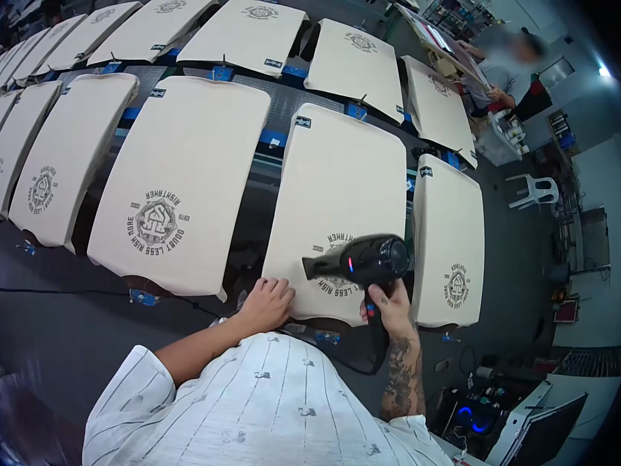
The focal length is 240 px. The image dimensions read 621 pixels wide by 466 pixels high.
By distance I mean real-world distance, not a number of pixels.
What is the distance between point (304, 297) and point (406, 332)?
0.308 m

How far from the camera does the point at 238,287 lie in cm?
71.6

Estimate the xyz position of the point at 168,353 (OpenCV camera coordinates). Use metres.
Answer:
(-0.266, 0.230, 0.351)

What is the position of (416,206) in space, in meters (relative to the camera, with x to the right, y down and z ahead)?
(0.402, -0.099, 0.835)

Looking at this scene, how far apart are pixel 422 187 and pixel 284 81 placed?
65.2 centimetres

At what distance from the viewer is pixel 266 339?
0.403m

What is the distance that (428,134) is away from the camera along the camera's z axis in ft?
2.854

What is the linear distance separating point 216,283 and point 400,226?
557mm

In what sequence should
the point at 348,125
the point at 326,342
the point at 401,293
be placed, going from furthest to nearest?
1. the point at 348,125
2. the point at 326,342
3. the point at 401,293

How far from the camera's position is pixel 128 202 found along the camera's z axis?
19.32 inches

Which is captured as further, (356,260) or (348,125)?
(348,125)

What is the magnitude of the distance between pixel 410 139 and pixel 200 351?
6.603 ft

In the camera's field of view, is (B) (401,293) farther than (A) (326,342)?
No

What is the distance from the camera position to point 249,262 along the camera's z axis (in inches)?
31.91

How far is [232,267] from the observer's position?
31.07 inches

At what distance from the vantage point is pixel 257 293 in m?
0.505

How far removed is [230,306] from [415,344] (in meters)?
0.553

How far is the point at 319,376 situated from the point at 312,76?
0.903 metres

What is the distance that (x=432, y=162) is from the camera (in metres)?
0.820

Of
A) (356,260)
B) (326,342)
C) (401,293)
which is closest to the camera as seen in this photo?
(401,293)

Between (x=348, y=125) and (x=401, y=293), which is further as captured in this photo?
(x=348, y=125)

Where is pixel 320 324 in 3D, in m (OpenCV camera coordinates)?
(0.030, 0.255, 0.633)

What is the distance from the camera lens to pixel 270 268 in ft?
1.944
